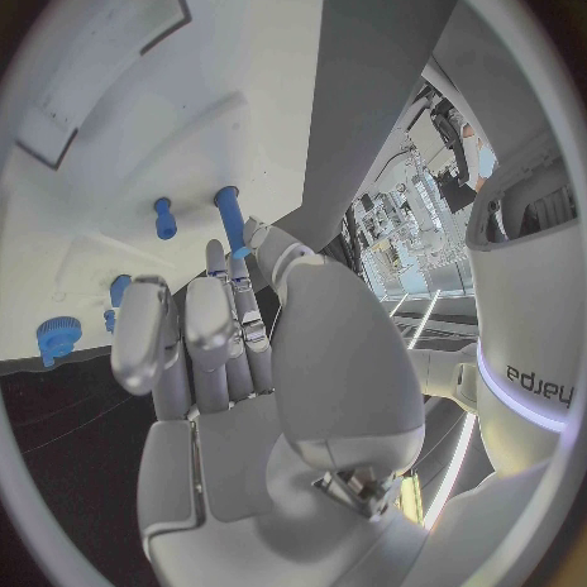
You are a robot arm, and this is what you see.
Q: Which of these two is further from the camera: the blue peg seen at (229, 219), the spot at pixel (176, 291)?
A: the spot at pixel (176, 291)
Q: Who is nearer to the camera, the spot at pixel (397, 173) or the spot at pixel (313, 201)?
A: the spot at pixel (313, 201)
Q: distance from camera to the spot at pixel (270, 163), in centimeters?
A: 13.1 cm
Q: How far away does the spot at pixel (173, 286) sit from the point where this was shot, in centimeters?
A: 20.3 cm
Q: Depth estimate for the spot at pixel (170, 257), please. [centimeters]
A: 14.4 cm
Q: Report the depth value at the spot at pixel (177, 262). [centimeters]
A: 16.2 cm
